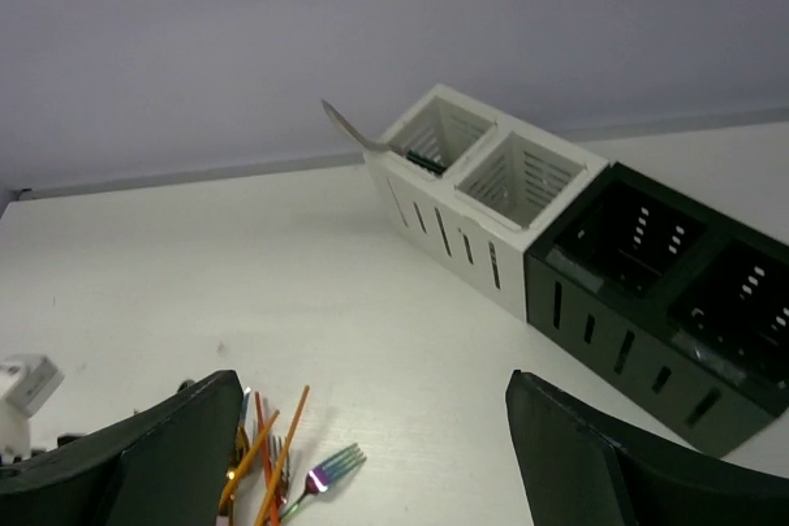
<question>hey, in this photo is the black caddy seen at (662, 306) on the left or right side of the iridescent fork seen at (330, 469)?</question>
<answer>right</answer>
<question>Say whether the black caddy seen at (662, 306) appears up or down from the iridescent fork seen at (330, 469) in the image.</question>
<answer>up</answer>
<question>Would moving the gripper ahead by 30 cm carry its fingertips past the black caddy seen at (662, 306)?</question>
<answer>yes</answer>
